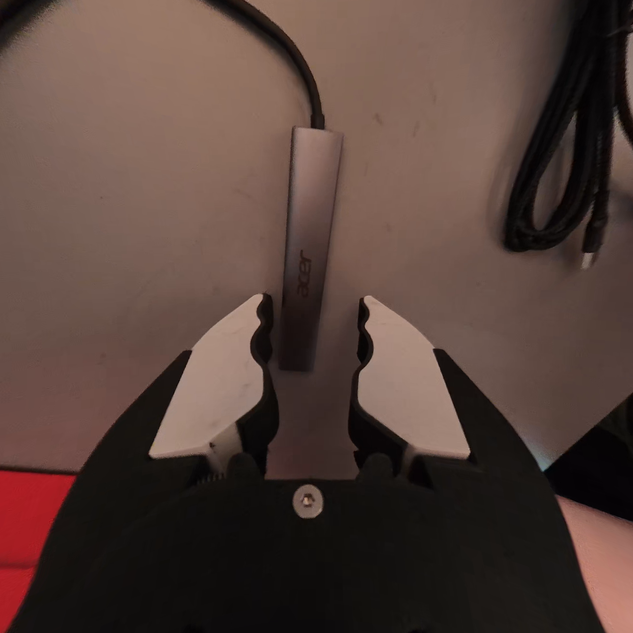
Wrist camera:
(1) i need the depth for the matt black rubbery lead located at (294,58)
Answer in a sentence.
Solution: The distance from the camera to the matt black rubbery lead located at (294,58) is 9.8 cm.
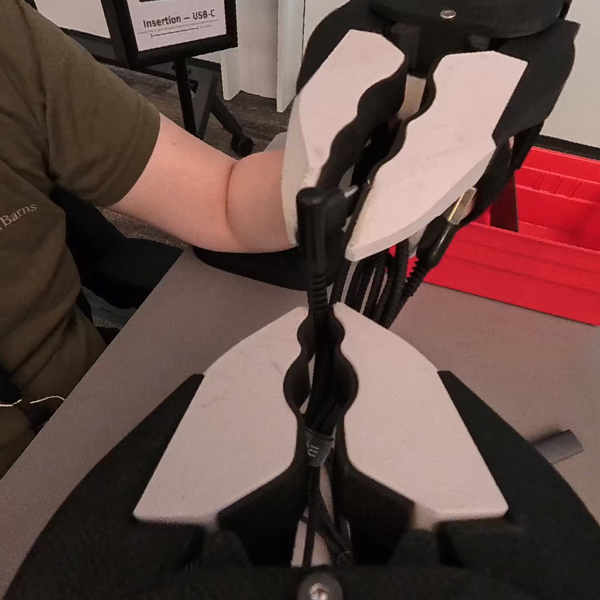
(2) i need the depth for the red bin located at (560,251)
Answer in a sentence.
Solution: The distance from the camera to the red bin located at (560,251) is 36.6 cm.
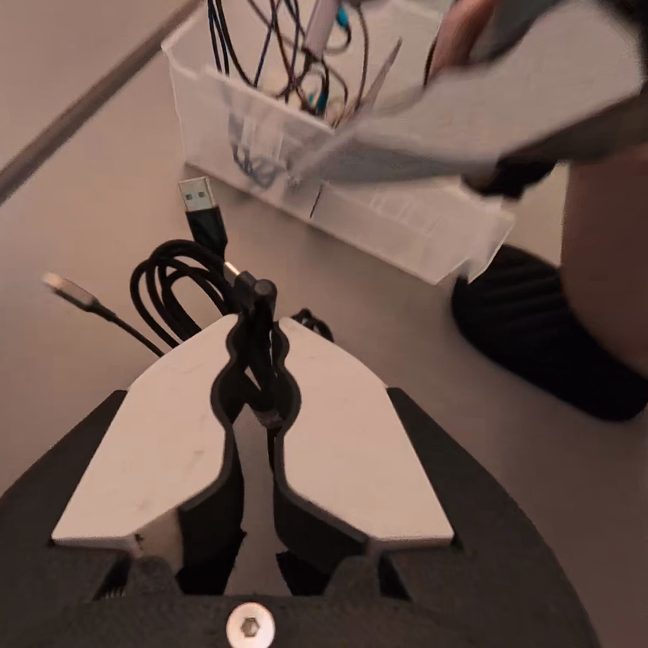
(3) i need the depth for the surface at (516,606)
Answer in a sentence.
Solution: The distance from the camera to the surface at (516,606) is 5.8 cm.
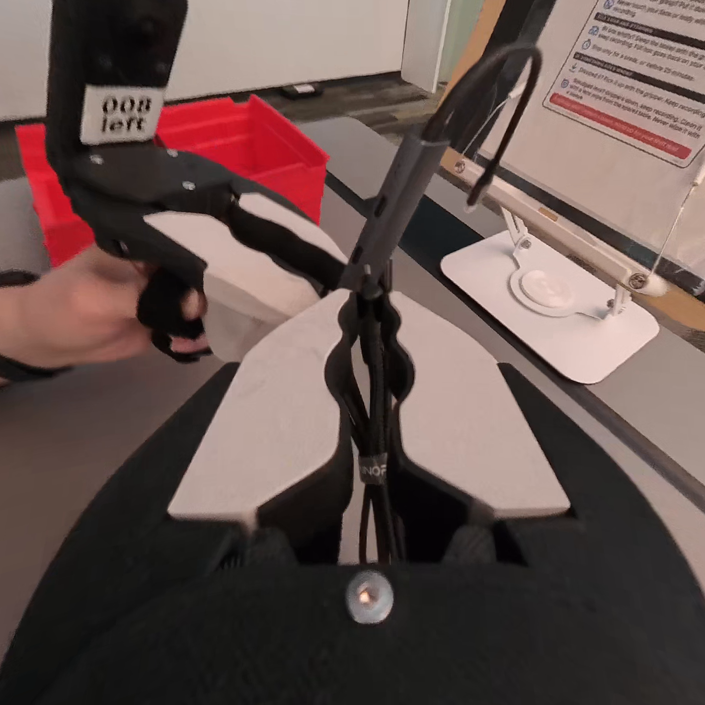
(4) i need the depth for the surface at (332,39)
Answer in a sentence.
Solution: The distance from the camera to the surface at (332,39) is 268.7 cm.
